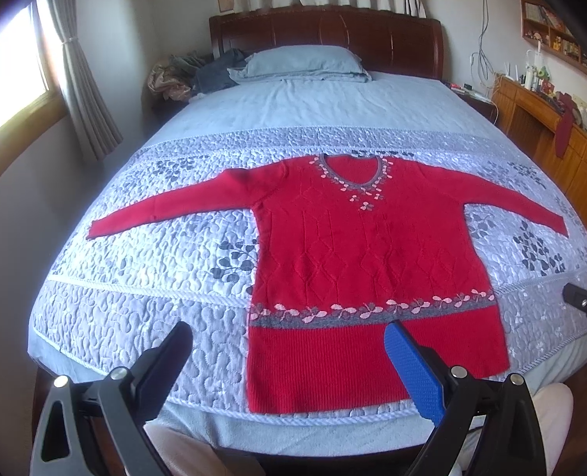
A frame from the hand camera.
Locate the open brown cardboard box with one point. Not visible.
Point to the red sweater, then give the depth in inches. (366,254), 14.7 in
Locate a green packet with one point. Green packet not found.
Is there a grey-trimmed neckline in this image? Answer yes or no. Yes.
